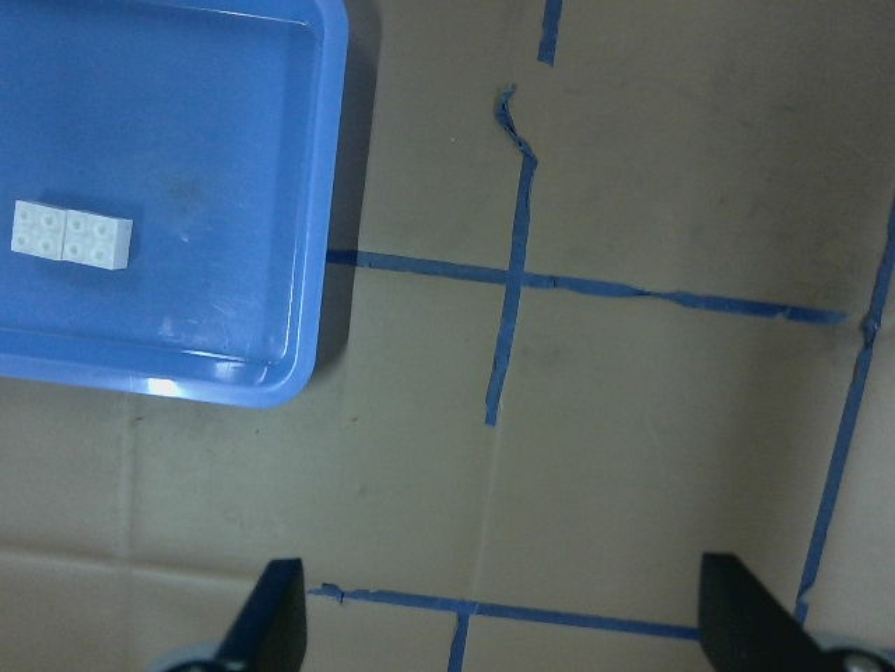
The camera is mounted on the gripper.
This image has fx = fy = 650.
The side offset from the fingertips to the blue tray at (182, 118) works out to 18.2 cm to the left.
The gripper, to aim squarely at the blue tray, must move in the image up.
